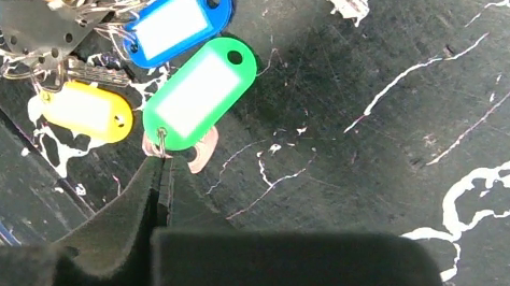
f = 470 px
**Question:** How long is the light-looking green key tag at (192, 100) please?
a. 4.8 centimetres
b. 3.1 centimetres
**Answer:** a.

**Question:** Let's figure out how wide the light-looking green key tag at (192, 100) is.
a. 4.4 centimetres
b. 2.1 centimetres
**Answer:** b.

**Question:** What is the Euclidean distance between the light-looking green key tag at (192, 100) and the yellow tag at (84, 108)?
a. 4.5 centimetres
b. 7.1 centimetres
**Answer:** b.

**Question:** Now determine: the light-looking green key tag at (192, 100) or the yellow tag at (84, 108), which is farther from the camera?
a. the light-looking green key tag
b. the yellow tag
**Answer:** b.

